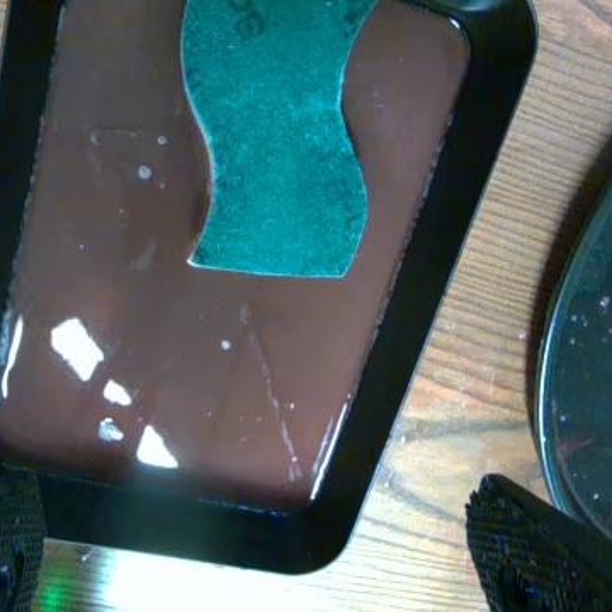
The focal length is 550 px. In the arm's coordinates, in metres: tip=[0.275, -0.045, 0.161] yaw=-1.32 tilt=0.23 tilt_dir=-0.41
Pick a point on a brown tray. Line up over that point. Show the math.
Brown tray: at (186, 374)
Spot straight below the gripper: (203, 283)
Gap right in the picture ≈ -0.009 m
Gap up in the picture ≈ -0.045 m
Picture right, in the arm's axes = (cos(yaw), sin(yaw)) = (cos(-1.32), sin(-1.32)) = (0.248, -0.969)
Picture up, in the arm's axes = (-sin(yaw), cos(yaw)) = (0.969, 0.248)
Move = gap right × picture right + gap up × picture up = -0.009 × (0.248, -0.969) + (-0.045) × (0.969, 0.248) = (-0.046, -0.002) m
Goal = tip + move = (0.275, -0.045) + (-0.046, -0.002) = (0.229, -0.047) m
Distance to move = √((-0.046)² + (-0.002)²) = 0.046 m
Already lined up (within 0.02 m)? 0.046 ≥ 0.02, so no
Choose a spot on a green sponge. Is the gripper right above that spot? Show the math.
Green sponge: at (279, 153)
Spot straight below the gripper: (203, 283)
Gap right in the picture ≈ 0.029 m
Gap up in the picture ≈ 0.059 m
Picture right, in the arm's axes = (cos(yaw), sin(yaw)) = (cos(-1.32), sin(-1.32)) = (0.248, -0.969)
Picture up, in the arm's axes = (-sin(yaw), cos(yaw)) = (0.969, 0.248)
Move = gap right × picture right + gap up × picture up = 0.029 × (0.248, -0.969) + 0.059 × (0.969, 0.248) = (0.064, -0.013) m
Goal = tip + move = (0.275, -0.045) + (0.064, -0.013) = (0.339, -0.058) m
Distance to move = √(0.064² + (-0.013)²) = 0.065 m
Lined up (within 0.02 m)? 0.065 ≥ 0.02, so no
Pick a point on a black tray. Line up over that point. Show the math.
Black tray: at (405, 340)
Spot straight below the gripper: (203, 283)
Gap right in the picture ≈ 0.093 m
Gap up in the picture ≈ -0.026 m
Picture right, in the arm's axes = (cos(yaw), sin(yaw)) = (cos(-1.32), sin(-1.32)) = (0.248, -0.969)
Picture up, in the arm's axes = (-sin(yaw), cos(yaw)) = (0.969, 0.248)
Move = gap right × picture right + gap up × picture up = 0.093 × (0.248, -0.969) + (-0.026) × (0.969, 0.248) = (-0.002, -0.097) m
Goal = tip + move = (0.275, -0.045) + (-0.002, -0.097) = (0.273, -0.142) m
Distance to move = √((-0.002)² + (-0.097)²) = 0.097 m
Already lined up (within 0.02 m)? 0.097 ≥ 0.02, so no
